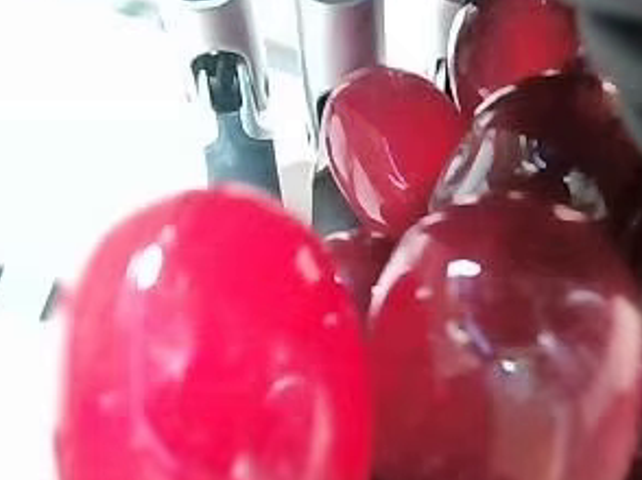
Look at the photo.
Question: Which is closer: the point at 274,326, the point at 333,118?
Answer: That would be the point at 274,326.

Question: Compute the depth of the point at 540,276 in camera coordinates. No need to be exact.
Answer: I'd estimate 3 inches.

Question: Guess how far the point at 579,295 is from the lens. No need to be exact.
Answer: It's about 3 inches away.

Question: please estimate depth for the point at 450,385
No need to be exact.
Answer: The depth is 3 inches.

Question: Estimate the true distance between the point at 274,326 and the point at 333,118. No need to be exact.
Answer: Straight line: 2 inches.

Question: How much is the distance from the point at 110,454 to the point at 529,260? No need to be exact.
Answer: Just about 2 inches.

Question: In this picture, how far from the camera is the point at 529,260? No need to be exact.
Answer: Its depth is about 3 inches.

